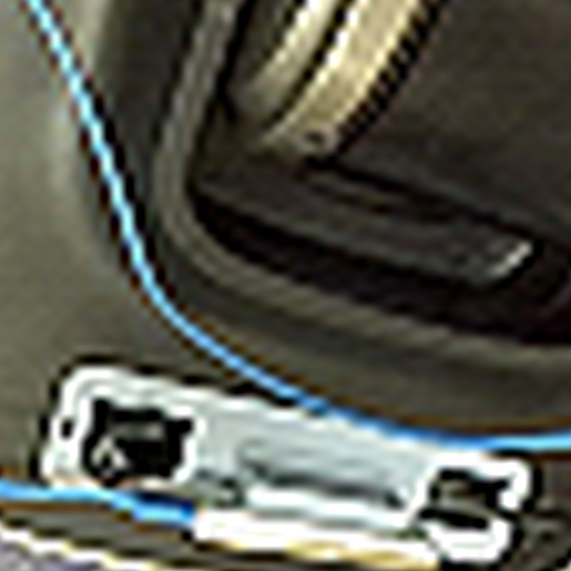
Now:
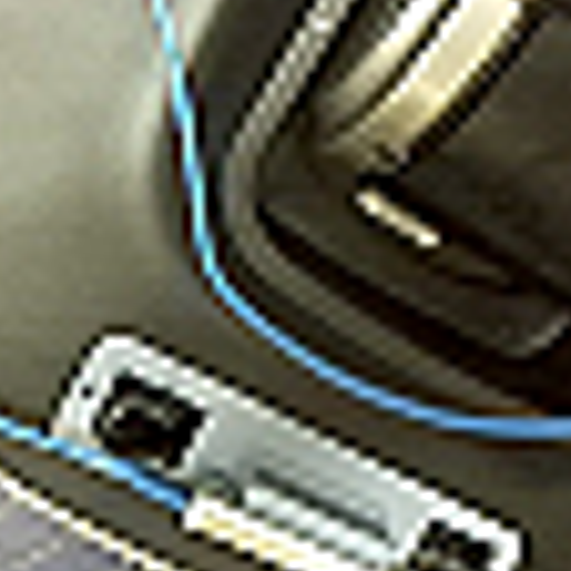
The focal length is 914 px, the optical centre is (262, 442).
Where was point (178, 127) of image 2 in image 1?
[93, 145]
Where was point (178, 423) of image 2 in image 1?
[166, 436]
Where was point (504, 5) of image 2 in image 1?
out of view
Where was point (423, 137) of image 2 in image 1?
[355, 114]
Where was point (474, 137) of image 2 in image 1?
[409, 101]
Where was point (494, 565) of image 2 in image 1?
[504, 497]
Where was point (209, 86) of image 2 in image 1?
[116, 97]
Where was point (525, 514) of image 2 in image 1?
[527, 440]
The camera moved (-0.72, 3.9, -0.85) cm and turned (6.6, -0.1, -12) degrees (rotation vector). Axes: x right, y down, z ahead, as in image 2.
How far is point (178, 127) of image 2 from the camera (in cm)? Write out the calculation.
In image 1: (93, 145)
Lens distortion: small
Without the rotation = (93, 145) rotated by (-6.6, 0.1, 12) degrees = (153, 230)
Shift in y = 230 - 127 = 103 px
Pixels from centre = 230 - 442 = -212 px
Depth = (focal length × move down - pixels from centre × move ahead) / shift = (914 × 3.9 - (-212) × (-0.85)) / 103 = (3564.6 - 180.2) / 103 = 3384.4 / 103 = 32.9 cm
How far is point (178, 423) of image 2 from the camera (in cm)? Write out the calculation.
In image 1: (166, 436)
Lens distortion: small
Without the rotation = (166, 436) rotated by (-6.6, 0.1, 12) degrees = (159, 521)
Shift in y = 521 - 423 = 98 px
Pixels from centre = 521 - 442 = 79 px
Depth = (focal length × move down - pixels from centre × move ahead) / shift = (914 × 3.9 - 79 × (-0.85)) / 98 = (3564.6 - (-67.15)) / 98 = 3631.75 / 98 = 37.1 cm
